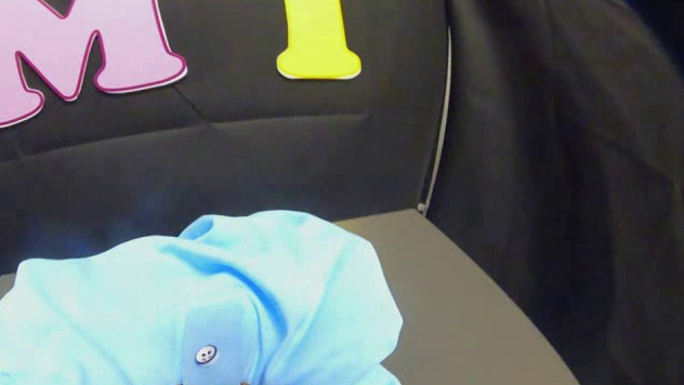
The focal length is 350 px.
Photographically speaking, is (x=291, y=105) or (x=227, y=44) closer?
(x=227, y=44)

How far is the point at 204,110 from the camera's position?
53.6 cm

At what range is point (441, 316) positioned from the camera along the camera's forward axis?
0.198m

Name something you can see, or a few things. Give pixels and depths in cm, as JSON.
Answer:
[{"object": "grey worktop", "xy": [488, 366], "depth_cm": 16.5}, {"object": "light blue shirt", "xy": [120, 333], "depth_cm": 13.2}]

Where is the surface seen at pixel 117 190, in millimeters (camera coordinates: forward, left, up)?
(507, 368, 14)

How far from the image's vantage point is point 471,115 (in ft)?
2.372

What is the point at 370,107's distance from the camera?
0.678m

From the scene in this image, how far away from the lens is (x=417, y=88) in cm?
70.8

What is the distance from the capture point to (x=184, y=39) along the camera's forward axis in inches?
18.82

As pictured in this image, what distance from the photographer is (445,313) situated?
0.662 feet

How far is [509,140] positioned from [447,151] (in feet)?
0.538

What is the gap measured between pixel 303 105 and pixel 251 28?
0.178m

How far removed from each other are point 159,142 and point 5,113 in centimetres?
27.6

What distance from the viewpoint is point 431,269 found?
0.789ft

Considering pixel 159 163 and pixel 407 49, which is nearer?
pixel 159 163

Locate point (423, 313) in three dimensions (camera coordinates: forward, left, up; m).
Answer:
(0.199, -0.053, -0.078)

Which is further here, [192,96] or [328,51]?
[328,51]

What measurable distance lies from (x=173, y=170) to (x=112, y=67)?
22.8 centimetres
